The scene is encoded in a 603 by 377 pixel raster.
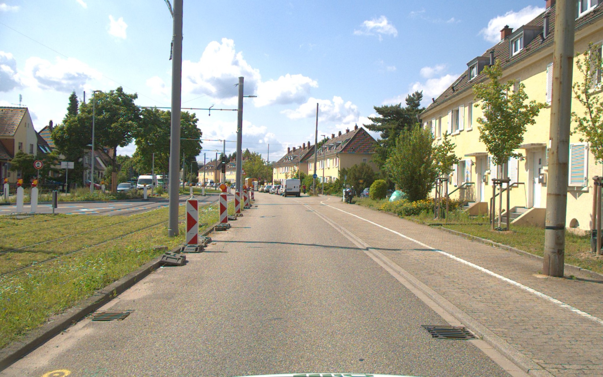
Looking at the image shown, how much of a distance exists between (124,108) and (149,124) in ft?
10.5

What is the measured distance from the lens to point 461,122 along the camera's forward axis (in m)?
28.2

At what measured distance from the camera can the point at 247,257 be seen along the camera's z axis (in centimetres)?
1076

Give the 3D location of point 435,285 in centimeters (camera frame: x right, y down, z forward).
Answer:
(201, 147, 787)

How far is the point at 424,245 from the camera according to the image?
13.1 m

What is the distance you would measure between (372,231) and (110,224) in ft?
33.2

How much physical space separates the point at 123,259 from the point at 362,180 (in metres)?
57.8

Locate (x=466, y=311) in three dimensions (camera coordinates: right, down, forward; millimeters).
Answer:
(1958, 1471, 6197)

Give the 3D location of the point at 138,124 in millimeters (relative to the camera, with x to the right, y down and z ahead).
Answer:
(-16098, -5542, 48776)

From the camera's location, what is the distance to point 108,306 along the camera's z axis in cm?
647

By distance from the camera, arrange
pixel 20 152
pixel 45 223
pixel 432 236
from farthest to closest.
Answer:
pixel 20 152 > pixel 45 223 > pixel 432 236

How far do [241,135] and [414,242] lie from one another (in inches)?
1174

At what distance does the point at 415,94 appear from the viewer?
2977 inches

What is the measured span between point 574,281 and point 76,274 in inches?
314

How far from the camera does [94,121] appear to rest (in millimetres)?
41657

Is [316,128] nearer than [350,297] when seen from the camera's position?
No

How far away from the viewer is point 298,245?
1282 centimetres

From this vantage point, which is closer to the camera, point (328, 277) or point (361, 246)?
point (328, 277)

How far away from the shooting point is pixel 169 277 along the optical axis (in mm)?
8476

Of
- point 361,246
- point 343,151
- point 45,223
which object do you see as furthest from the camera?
point 343,151

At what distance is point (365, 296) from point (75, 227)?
14387 mm

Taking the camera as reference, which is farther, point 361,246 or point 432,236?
point 432,236

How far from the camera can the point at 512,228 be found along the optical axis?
15897 mm
